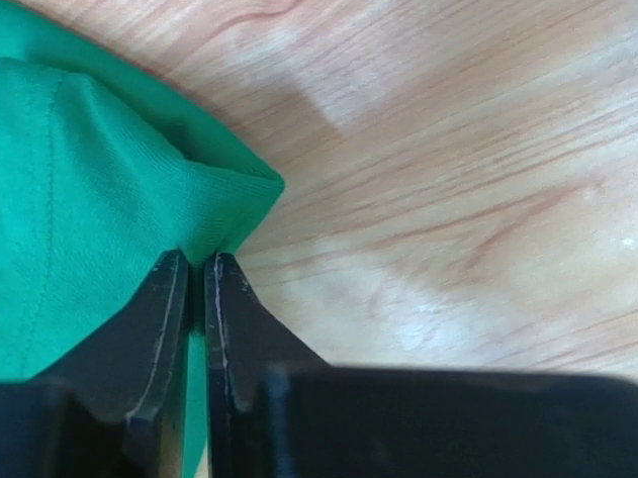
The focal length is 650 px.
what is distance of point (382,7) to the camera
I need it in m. 0.136 metres
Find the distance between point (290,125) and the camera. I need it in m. 0.153 metres
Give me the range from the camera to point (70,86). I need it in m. 0.159 metres
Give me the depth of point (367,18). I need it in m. 0.138 metres
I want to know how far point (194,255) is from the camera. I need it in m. 0.150 metres
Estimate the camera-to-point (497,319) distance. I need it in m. 0.155 metres
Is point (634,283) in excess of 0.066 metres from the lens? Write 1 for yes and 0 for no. 1
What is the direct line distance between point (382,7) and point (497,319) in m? 0.072 metres
